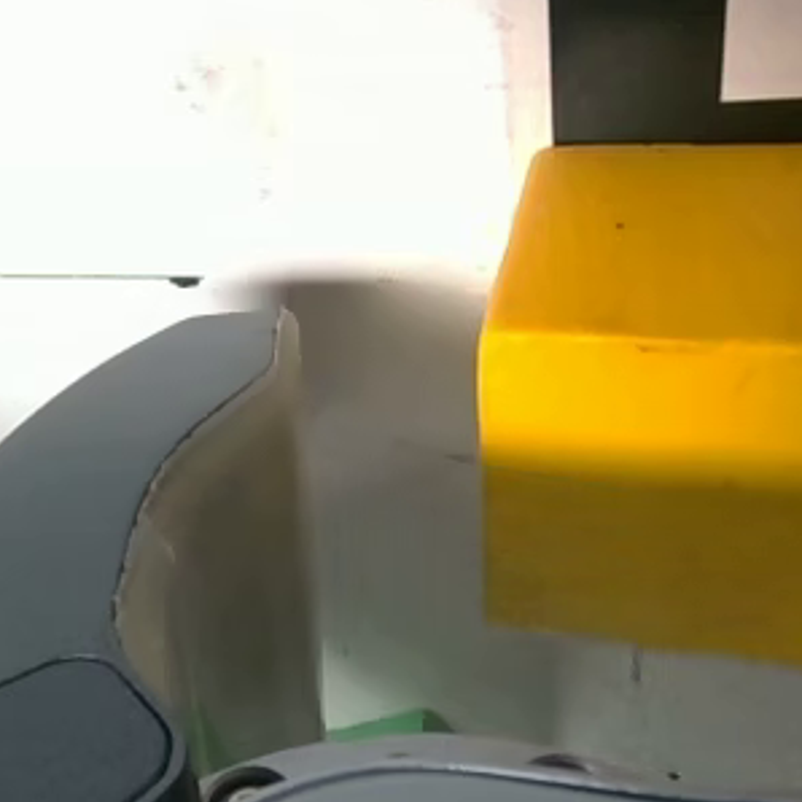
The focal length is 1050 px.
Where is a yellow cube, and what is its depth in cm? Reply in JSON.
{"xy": [727, 343], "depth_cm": 8.7}
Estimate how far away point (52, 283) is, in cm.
16.0
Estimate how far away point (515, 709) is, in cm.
18.9
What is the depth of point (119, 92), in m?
0.14
